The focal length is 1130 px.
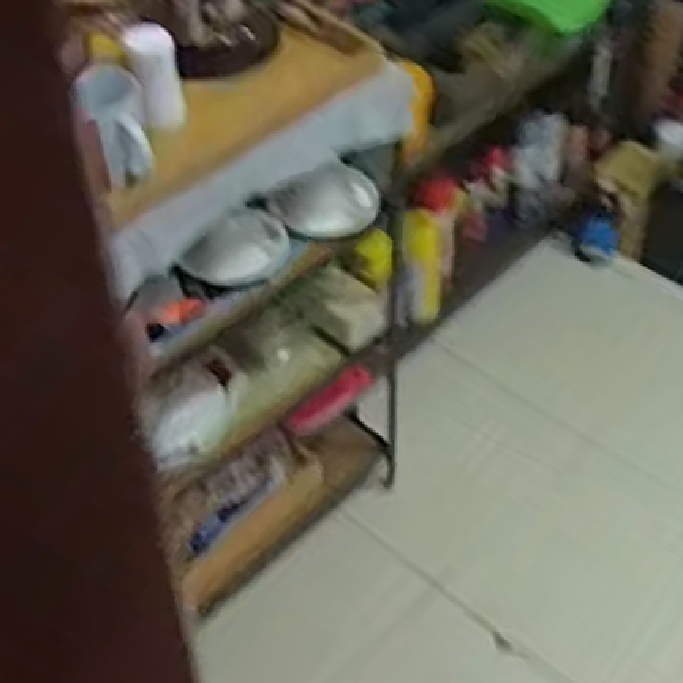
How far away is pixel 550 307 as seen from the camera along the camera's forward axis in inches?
80.60

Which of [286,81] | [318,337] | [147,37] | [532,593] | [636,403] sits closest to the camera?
[147,37]

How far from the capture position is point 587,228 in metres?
2.074

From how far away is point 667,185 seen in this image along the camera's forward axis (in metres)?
2.044

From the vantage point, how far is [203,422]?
54.80 inches

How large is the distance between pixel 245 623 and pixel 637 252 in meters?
0.999

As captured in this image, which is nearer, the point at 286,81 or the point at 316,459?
the point at 286,81

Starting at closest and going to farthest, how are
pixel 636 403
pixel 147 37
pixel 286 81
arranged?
1. pixel 147 37
2. pixel 286 81
3. pixel 636 403

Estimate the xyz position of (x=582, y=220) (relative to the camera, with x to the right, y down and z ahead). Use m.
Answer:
(0.440, -0.221, 2.070)

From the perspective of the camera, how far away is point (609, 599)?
1.675 m

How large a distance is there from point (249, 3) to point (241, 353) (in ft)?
1.434

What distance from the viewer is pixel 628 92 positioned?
2079 millimetres

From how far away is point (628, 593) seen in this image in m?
1.680

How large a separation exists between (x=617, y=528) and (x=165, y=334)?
84.4 centimetres

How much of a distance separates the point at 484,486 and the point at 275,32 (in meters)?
0.815

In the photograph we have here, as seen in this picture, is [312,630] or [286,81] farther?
[312,630]

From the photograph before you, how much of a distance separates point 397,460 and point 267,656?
0.365m

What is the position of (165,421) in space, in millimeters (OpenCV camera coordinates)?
(-212, 96, 1361)

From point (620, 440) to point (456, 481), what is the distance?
1.047 feet

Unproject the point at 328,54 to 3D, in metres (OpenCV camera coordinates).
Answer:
(-0.015, -0.325, 1.279)

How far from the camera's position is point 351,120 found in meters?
1.291

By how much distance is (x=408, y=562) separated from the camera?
5.620ft

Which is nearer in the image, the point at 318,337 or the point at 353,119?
the point at 353,119
